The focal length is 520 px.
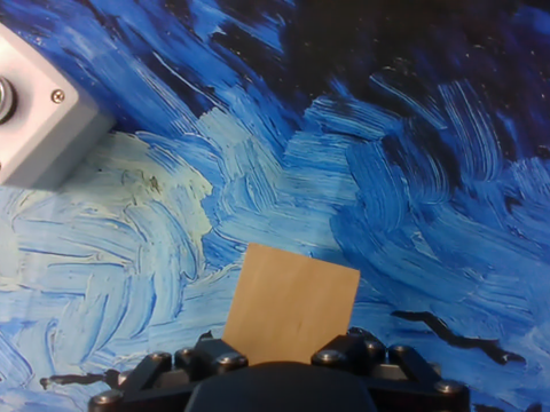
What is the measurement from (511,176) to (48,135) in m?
0.302

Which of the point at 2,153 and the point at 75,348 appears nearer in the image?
the point at 2,153

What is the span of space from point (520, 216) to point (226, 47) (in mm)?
239

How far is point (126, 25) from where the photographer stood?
1.205 feet

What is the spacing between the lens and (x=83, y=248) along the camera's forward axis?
364 millimetres

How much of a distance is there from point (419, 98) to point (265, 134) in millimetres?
112

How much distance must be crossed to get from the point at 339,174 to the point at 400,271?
0.080m

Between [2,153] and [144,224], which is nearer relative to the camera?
[2,153]

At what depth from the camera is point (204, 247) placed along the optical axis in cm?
36.3

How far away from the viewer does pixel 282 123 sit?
364mm

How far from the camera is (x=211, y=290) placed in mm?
363

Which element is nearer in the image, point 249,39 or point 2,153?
point 2,153

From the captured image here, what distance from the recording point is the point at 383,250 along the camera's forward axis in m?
0.361

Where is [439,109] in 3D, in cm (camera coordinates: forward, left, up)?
(36.3, -11.6, 6.8)

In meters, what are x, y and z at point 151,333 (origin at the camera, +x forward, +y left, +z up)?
(0.361, 0.085, -0.088)

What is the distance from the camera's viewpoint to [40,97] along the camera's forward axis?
294 mm

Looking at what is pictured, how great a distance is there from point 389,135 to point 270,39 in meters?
0.108

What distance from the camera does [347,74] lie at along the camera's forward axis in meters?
0.364

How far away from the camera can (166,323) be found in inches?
14.20

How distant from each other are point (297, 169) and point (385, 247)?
0.271 feet

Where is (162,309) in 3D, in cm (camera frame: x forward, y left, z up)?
(36.1, 7.8, -7.2)
